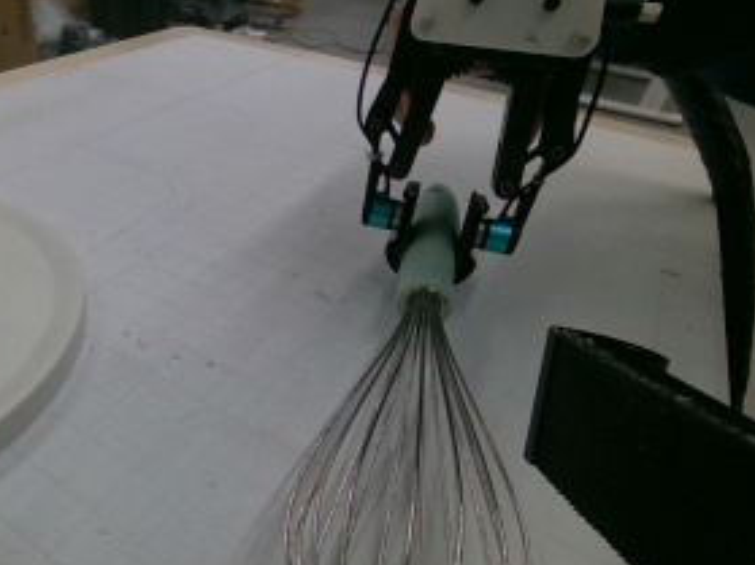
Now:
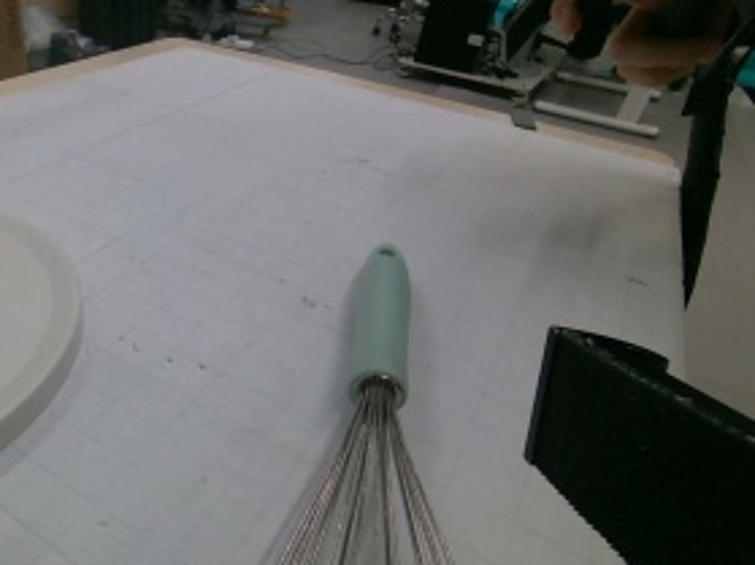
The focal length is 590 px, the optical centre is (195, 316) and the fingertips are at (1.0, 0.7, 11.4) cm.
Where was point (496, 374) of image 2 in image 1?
[521, 372]
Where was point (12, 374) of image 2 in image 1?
[11, 372]
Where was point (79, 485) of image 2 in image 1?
[80, 490]
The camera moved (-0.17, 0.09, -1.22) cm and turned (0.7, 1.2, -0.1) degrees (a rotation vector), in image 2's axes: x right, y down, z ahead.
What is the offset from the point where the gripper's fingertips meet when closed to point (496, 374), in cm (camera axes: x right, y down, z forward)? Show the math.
Match in image 1: (521, 372)
Lens distortion: small
Without the rotation = (521, 372) rotated by (-0.7, -1.2, 0.1) degrees = (505, 379)
Disparity in x = 505 - 496 = 9 px, too small to triangulate
Depth by eye ≈ 26.1 cm
Right of the camera = (x - centre x) × depth / focal length = (496 - 195) × 26.1 / 590 = 13.3 cm
Down from the camera = (y - centre y) × depth / focal length = (374 - 316) × 26.1 / 590 = 2.6 cm
From the fingertips = (right, down, depth) - fingertips = (13.3, 2.6, 26.1) - (1.0, 0.7, 11.4) = (12.3, 1.9, 14.7) cm
Between the fingers? no
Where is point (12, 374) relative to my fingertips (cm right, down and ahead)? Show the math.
Match in image 1: (11, 372)
Lens distortion: small
Without the rotation = (11, 372) rotated by (-0.7, -1.2, 0.1) degrees = (-3, 379)
Disparity in x = -3 - 12 = -15 px
Pixels from centre = -3 - 195 = -198 px
Depth = (focal length × move right - pixels from centre × move ahead) / disparity = (590 × (-0.17) - (-198) × (-1.22)) / (-15) = (-100.3 - 241.56) / (-15) = -341.86 / (-15) = 22.8 cm
Right of the camera = (x - centre x) × depth / focal length = (12 - 195) × 22.8 / 590 = -7.1 cm
Down from the camera = (y - centre y) × depth / focal length = (374 - 316) × 22.8 / 590 = 2.2 cm
From the fingertips = (right, down, depth) - fingertips = (-7.1, 2.2, 22.8) - (1.0, 0.7, 11.4) = (-8.1, 1.5, 11.4) cm
Between the fingers? no
